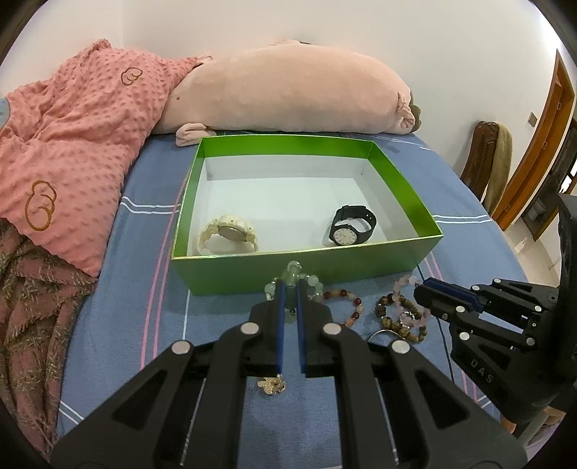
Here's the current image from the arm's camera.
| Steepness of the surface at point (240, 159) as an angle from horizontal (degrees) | 86 |
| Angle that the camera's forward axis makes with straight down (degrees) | 40 |
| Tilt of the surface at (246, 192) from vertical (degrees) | 89 |
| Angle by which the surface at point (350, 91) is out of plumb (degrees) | 30 |
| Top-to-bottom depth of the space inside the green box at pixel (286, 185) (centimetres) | 7.0 |
